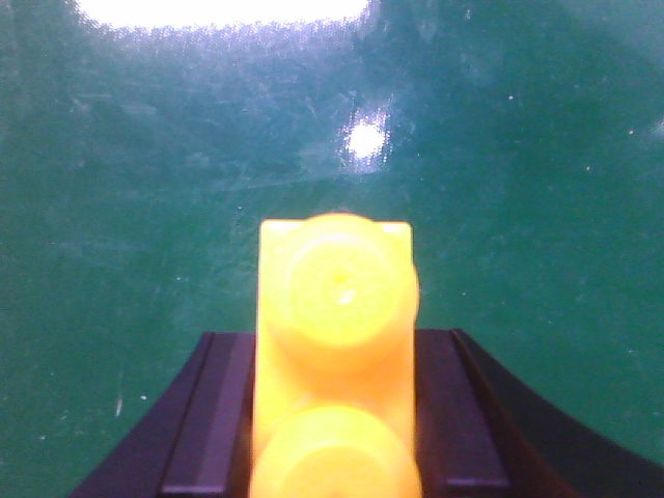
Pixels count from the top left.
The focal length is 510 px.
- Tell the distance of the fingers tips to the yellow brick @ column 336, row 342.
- approx. 3.9 cm
